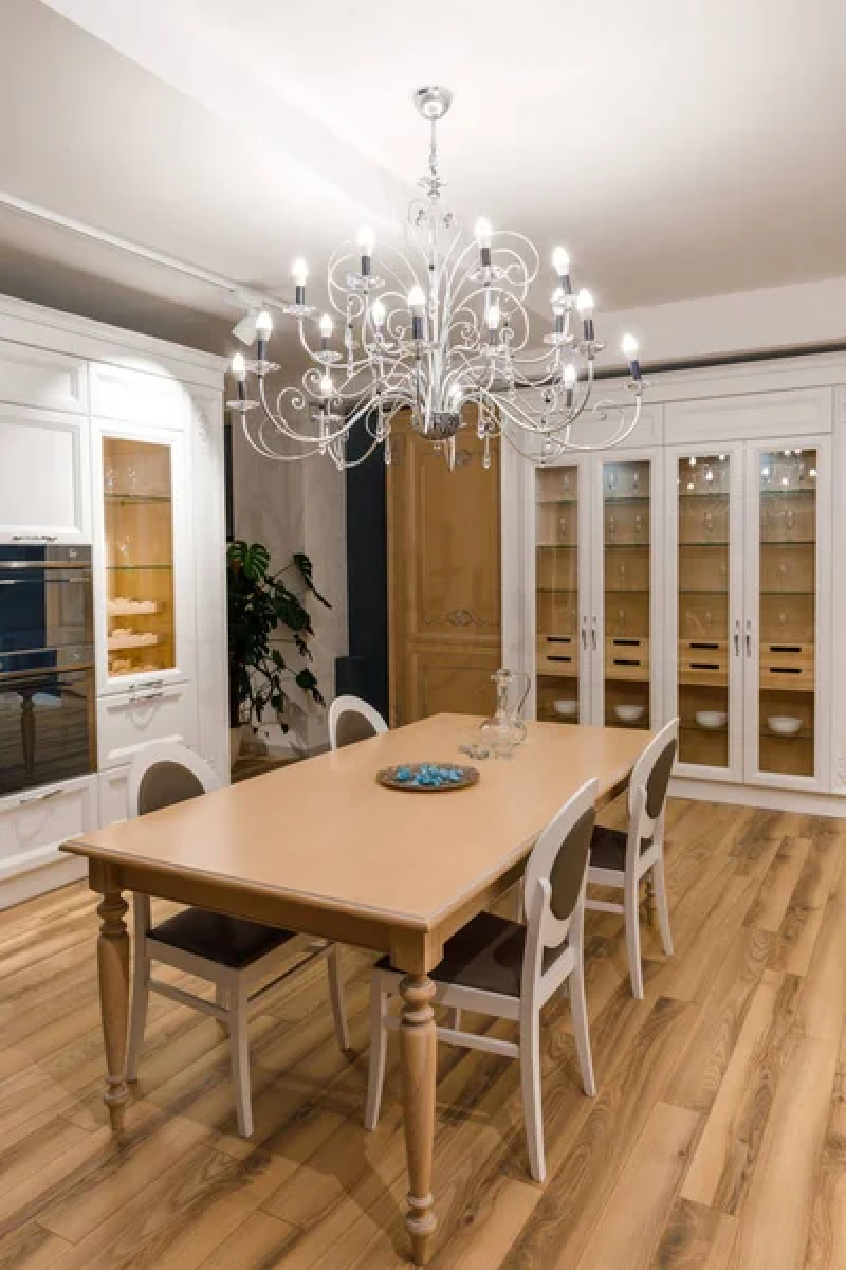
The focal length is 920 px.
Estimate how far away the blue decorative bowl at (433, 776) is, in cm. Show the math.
Edge pixels: (376, 777), (479, 777)
Real span ≈ 30.1 cm
Span in the image = 479 - 376 = 103 px
Depth = focal length · real span / span in the image = 920 · 30.1 / 103 = 268.9 cm
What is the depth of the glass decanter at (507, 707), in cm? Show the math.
Edge pixels: (516, 672), (495, 757)
Real span ≈ 30.5 cm
Span in the image = √((516 - 495)² + (757 - 672)²) = 88 px
Depth = focal length · real span / span in the image = 920 · 30.5 / 88 = 318.9 cm
